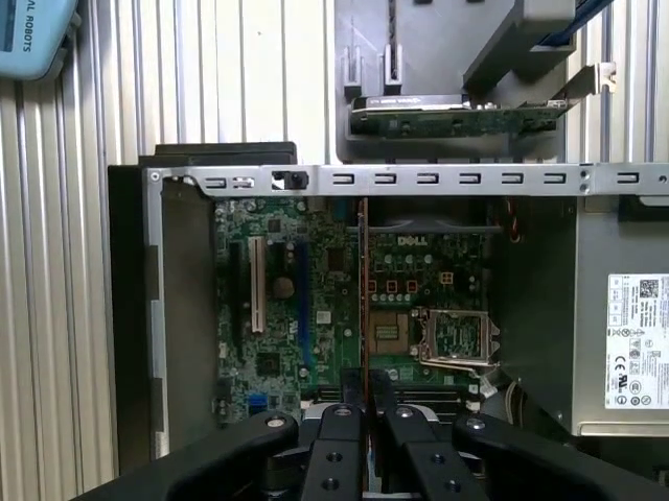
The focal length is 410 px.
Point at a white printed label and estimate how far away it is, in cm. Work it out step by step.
Pixel: (638, 339)
Endpoints: (636, 273), (636, 408)
Apparent span = 408 - 273 = 135 px
Actual span ≈ 7.8 cm
Depth = focal length * actual span / apparent span = 410 * 7.8 / 135 = 23.7 cm
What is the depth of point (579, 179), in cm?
21.3
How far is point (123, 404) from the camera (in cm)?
23.2
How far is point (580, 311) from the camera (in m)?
0.23
